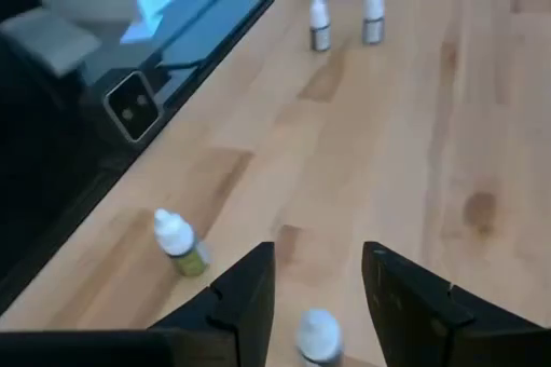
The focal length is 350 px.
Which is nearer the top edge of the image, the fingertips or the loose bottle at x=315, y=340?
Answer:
the fingertips
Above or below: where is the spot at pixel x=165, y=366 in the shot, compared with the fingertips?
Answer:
below
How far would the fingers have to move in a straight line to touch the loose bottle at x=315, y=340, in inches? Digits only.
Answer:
1.8
